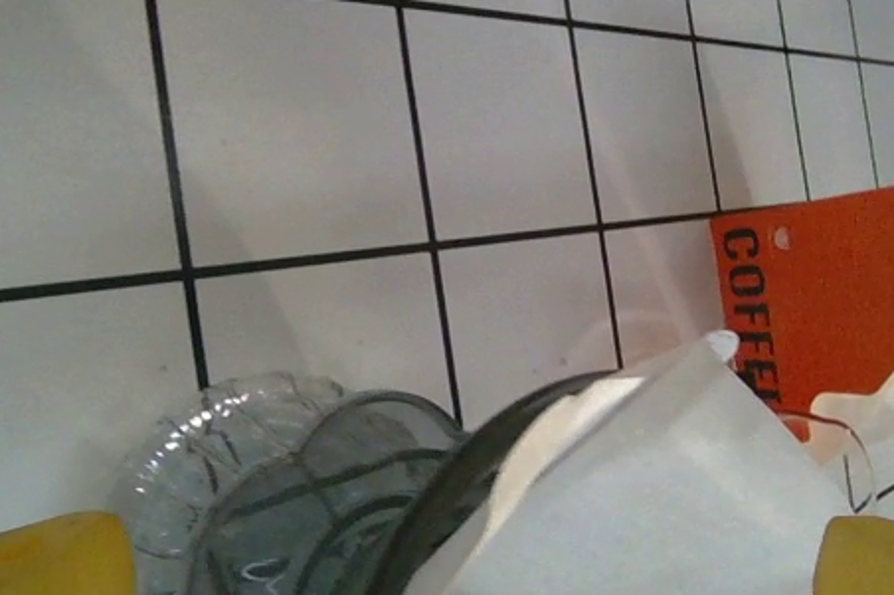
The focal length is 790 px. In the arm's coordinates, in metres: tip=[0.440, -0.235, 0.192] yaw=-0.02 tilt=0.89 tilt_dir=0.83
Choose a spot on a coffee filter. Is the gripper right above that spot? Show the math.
Coffee filter: pixel (625, 580)
Spot straight below the gripper: (90, 460)
Offset right in the picture ≈ 0.060 m
Offset up in the picture ≈ -0.016 m
Picture right, in the arm's axes = (cos(yaw), sin(yaw)) = (cos(-0.02), sin(-0.02)) = (1.000, -0.020)
Picture up, in the arm's axes = (-sin(yaw), cos(yaw)) = (0.020, 1.000)
Move = offset right × picture right + offset up × picture up = 0.060 × (1.000, -0.020) + (-0.016) × (0.020, 1.000) = (0.060, -0.017) m
Target = tip + move = (0.440, -0.235) + (0.060, -0.017) = (0.500, -0.252) m
Distance to move = √(0.060² + (-0.017)²) = 0.062 m
Lined up (within 0.02 m)? 0.062 ≥ 0.02, so no
